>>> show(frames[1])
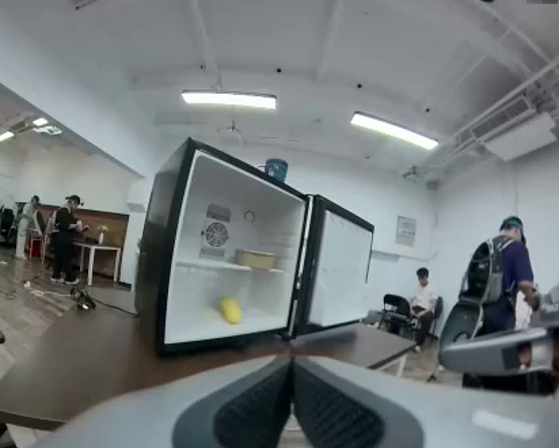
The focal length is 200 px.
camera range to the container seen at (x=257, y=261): 0.57 m.
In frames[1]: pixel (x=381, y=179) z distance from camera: 3.79 m.
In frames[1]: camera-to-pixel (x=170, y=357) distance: 0.38 m.
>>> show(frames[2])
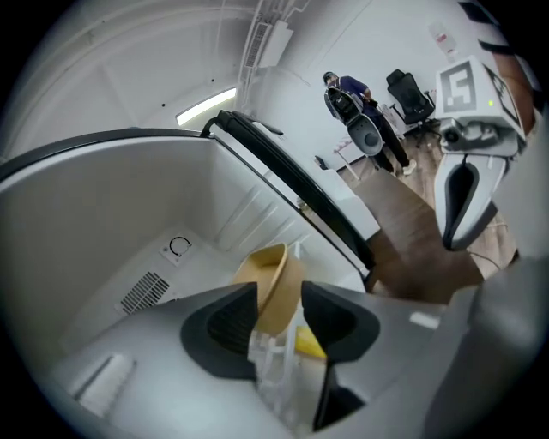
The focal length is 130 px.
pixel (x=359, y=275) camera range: 0.26 m.
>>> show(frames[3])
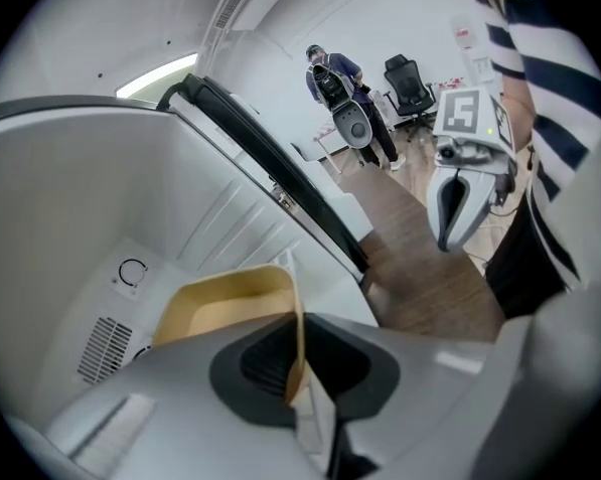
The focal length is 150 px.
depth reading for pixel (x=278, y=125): 2.90 m.
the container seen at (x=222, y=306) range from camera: 0.15 m.
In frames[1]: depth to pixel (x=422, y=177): 3.69 m.
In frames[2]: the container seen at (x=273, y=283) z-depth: 0.12 m.
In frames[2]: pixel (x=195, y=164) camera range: 0.18 m.
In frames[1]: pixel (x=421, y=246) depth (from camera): 3.50 m.
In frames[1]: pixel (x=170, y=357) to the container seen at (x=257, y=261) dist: 0.34 m.
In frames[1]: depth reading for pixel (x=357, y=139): 3.33 m.
